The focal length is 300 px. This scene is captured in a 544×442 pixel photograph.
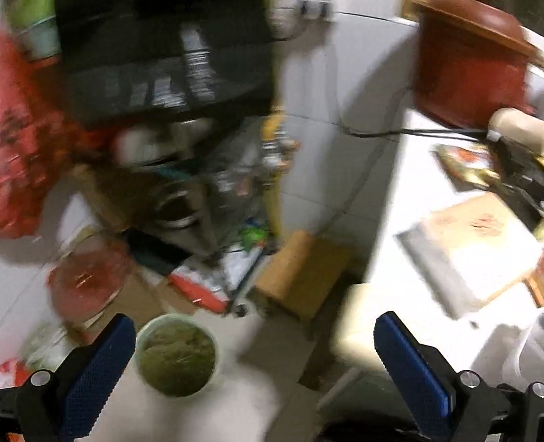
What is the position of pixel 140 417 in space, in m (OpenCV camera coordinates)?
(-0.434, 0.653, 0.768)

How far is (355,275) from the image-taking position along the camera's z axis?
1.064 m

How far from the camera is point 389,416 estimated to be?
42.8 centimetres

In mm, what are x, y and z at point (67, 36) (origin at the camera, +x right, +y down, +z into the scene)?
(-263, -249, 267)

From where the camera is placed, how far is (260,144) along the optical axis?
0.740 m

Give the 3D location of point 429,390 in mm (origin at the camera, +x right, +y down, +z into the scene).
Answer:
(46, 47, 66)

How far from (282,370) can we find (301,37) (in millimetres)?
963

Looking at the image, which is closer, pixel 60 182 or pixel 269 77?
pixel 269 77

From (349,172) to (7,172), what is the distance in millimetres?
873

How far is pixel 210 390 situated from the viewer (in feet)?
2.774

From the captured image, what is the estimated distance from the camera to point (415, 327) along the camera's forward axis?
0.200 meters

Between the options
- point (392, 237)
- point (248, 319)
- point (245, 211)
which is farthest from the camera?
point (248, 319)

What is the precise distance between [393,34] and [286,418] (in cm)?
106.7

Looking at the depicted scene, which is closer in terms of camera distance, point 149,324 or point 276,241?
point 149,324

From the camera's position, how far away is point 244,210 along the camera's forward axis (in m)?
0.854

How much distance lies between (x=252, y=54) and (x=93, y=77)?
8.45 inches

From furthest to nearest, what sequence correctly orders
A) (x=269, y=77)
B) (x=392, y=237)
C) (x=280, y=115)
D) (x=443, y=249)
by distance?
(x=280, y=115), (x=269, y=77), (x=392, y=237), (x=443, y=249)

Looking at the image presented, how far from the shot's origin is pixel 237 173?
3.010ft

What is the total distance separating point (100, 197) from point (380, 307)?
763 mm

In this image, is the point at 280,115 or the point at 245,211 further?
the point at 245,211

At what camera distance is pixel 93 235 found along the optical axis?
0.910m

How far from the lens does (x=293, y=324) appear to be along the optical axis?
3.301ft

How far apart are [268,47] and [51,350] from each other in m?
1.013
